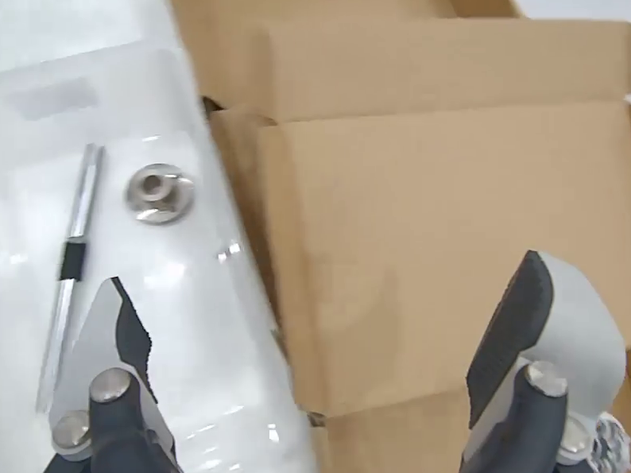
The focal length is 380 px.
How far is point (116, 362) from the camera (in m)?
0.085
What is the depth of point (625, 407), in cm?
33.5
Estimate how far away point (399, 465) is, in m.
0.304
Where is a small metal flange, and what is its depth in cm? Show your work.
Pixel: (160, 193)
Edges: (159, 164), (159, 223)
Apparent size = 223 − 164 = 59 px
Physical size ≈ 5.2 cm
Distance = focal length × physical size / apparent size = 380 × 5.2 / 59 = 33.5 cm
